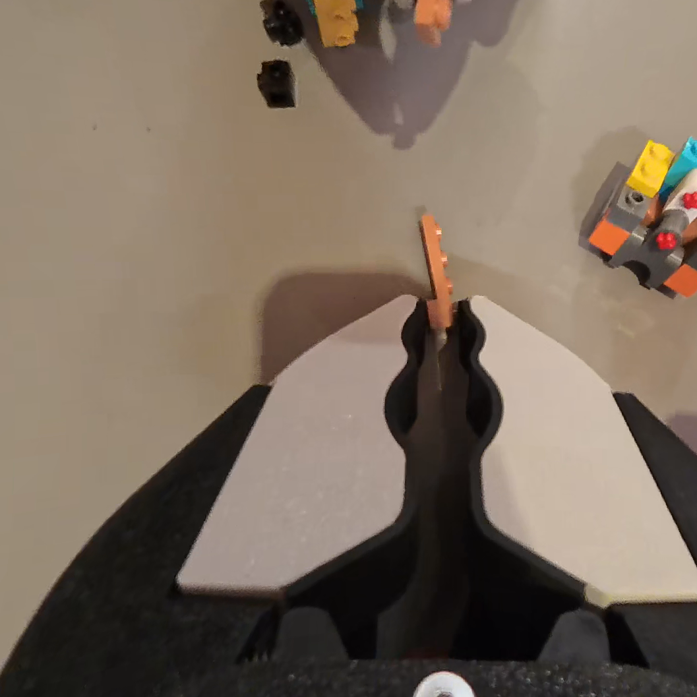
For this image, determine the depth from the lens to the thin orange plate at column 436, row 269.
14.4 centimeters
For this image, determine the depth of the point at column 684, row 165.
12.0 centimeters
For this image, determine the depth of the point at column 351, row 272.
15.2 centimeters
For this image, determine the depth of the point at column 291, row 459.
8.4 centimeters
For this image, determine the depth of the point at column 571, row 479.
7.4 centimeters
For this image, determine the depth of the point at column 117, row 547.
7.5 centimeters
